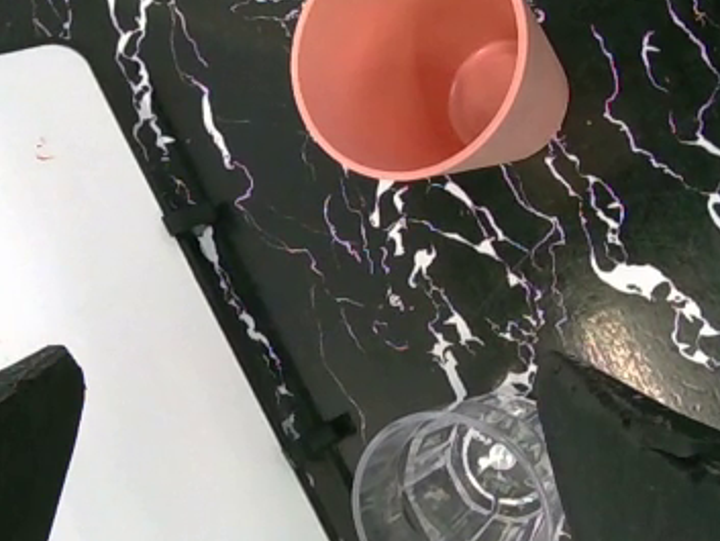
Tell me the distance between the camera and the pink cup at pixel (x=419, y=56). Answer in inches. Answer in JSON.
Answer: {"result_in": 14.4}
Out of the spot at (x=625, y=317) and the spot at (x=339, y=233), which one is the farther away? Answer in JSON.
Answer: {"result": "spot at (x=339, y=233)"}
Guess how far the spot at (x=229, y=182) is from the lens. Answer in inches. Answer in JSON.
Answer: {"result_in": 18.2}
How much further away from here is the spot at (x=143, y=33) than the spot at (x=360, y=94) in inches? Answer in JSON.
Answer: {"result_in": 6.2}
Does the spot at (x=9, y=523) or the spot at (x=461, y=384) sit farther from the camera? Answer in JSON.
Answer: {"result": "spot at (x=461, y=384)"}
What's the spatial distance between the pink cup at pixel (x=419, y=56) and the spot at (x=9, y=523) in inches? Answer in JSON.
Answer: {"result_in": 11.7}
how far is the spot at (x=461, y=384) from the spot at (x=625, y=317) in real life
Answer in inches. Answer in JSON.
Answer: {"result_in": 3.4}
How far is it from the spot at (x=339, y=233) over to the spot at (x=229, y=182) in inches? Answer in JSON.
Answer: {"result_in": 3.1}
